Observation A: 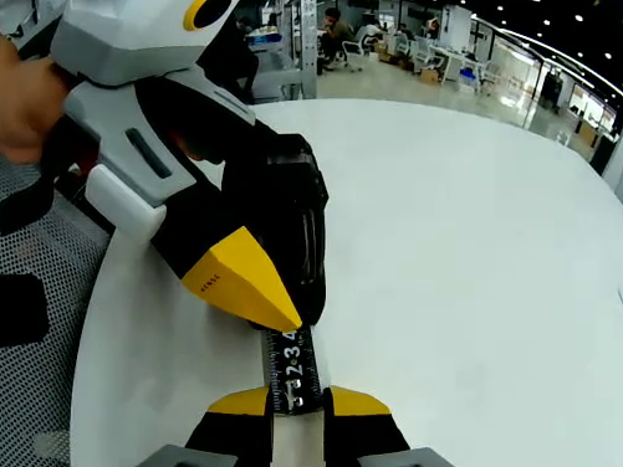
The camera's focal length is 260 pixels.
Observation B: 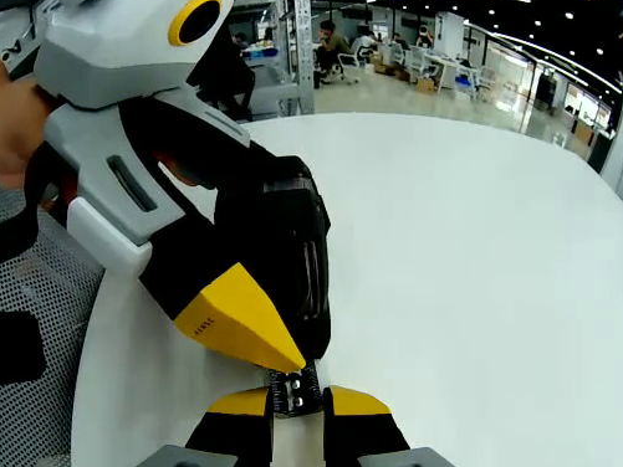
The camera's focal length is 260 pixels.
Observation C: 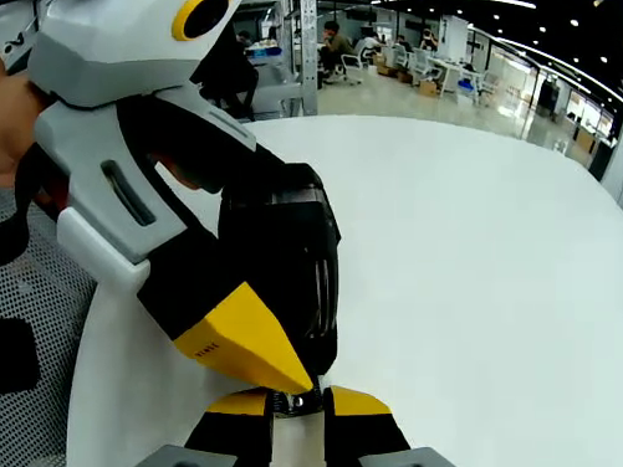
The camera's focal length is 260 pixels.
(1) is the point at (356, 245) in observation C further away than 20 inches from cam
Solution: Nope
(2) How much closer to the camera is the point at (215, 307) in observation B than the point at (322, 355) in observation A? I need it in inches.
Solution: 2.1 inches
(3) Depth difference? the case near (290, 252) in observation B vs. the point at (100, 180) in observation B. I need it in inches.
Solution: 1.7 inches
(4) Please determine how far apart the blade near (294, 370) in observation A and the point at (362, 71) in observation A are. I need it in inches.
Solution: 157.4 inches
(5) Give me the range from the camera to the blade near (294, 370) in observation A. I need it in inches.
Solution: 4.2 inches
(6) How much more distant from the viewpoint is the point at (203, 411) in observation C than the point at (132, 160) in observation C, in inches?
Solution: 1.2 inches
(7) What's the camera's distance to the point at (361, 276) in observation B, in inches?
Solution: 6.8 inches
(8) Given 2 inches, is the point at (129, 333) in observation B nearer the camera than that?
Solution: Nope
